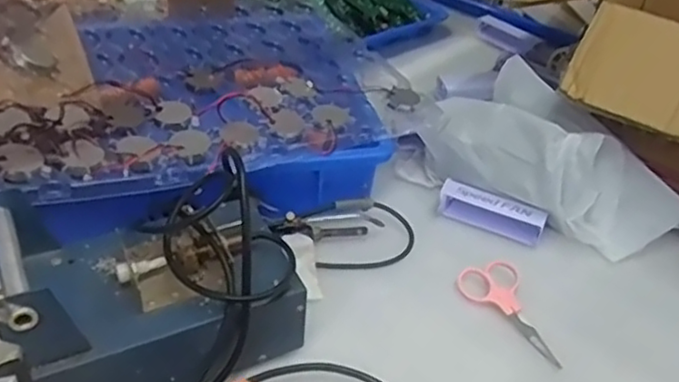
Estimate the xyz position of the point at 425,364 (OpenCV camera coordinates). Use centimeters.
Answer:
(6.6, 13.2, 51.2)

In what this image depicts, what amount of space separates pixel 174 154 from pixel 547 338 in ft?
1.08

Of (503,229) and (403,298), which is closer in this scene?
(403,298)

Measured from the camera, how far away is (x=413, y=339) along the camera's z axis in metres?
0.53

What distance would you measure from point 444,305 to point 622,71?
0.26 m

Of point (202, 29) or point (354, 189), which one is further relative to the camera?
point (202, 29)

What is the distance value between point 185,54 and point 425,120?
243 mm

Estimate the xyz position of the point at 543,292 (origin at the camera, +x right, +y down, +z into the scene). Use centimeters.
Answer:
(17.4, 8.7, 57.2)

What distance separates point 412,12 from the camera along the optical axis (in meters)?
0.94

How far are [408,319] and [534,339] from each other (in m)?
0.10

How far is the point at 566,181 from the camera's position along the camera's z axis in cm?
61.6

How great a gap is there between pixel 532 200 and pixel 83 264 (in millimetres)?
391

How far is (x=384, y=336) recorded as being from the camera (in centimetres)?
52.6

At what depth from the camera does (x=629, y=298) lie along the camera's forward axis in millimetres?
574

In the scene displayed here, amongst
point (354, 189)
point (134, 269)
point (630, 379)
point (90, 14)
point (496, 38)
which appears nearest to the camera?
point (134, 269)

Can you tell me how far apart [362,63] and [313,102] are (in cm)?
11.5

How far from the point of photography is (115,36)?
2.220 feet

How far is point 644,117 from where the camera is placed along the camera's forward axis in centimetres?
58.3

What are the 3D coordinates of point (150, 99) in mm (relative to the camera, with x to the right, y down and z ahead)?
(-160, -78, 582)

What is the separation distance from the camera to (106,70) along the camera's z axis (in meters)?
0.63

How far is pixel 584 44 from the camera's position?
2.012ft

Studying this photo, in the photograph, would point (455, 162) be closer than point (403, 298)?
No

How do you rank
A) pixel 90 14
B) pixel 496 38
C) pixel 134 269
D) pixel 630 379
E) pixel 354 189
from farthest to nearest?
pixel 496 38 → pixel 90 14 → pixel 354 189 → pixel 630 379 → pixel 134 269
